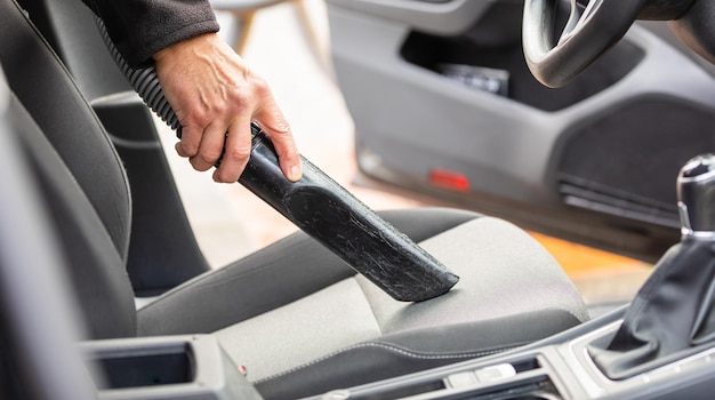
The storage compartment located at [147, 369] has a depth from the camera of 130.6 cm.
